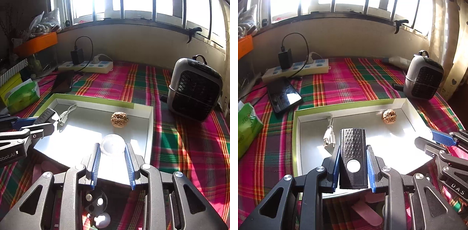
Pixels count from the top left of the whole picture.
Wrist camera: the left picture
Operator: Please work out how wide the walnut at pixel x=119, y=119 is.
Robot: Approximately 3.2 centimeters.
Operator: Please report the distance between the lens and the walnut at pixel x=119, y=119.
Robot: Roughly 19.5 centimeters from the viewpoint.
